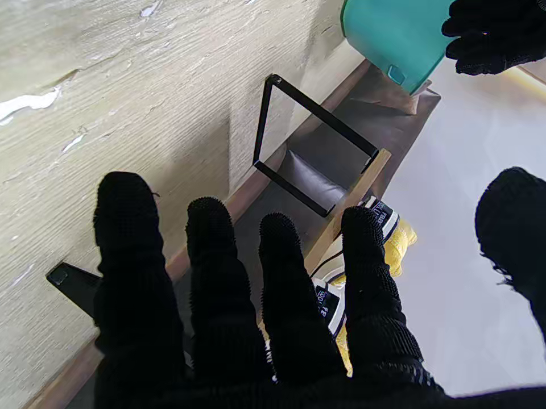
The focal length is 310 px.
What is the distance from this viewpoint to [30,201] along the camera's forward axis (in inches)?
7.42

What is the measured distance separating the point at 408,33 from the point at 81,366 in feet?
1.92

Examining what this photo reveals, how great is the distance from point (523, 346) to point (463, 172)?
1.070 feet

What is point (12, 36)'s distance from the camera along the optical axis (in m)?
0.13

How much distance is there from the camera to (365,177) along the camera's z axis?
0.33 m

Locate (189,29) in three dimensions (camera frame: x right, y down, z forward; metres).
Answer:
(-0.055, -0.116, 0.207)

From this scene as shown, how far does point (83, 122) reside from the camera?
184 mm

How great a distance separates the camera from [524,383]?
17.71 inches

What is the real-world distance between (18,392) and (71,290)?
0.18 metres

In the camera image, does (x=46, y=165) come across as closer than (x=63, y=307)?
Yes

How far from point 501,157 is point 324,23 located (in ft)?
1.69

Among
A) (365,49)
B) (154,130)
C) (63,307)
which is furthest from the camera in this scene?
(365,49)

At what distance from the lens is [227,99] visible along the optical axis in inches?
12.42

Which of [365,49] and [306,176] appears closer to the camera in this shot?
[365,49]

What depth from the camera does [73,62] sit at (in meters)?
0.15

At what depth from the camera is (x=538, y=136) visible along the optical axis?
69.5 centimetres

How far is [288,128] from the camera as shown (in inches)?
22.64

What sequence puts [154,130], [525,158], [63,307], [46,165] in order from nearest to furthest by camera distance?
[46,165]
[154,130]
[63,307]
[525,158]

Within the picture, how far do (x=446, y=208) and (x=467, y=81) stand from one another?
1.334ft

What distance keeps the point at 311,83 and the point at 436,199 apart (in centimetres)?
32.3

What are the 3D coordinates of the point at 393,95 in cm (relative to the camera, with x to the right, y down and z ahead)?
(27.7, -25.2, 69.9)

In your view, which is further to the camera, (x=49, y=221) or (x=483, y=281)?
(x=483, y=281)

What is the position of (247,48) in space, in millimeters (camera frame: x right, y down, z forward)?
(-23, -144, 285)
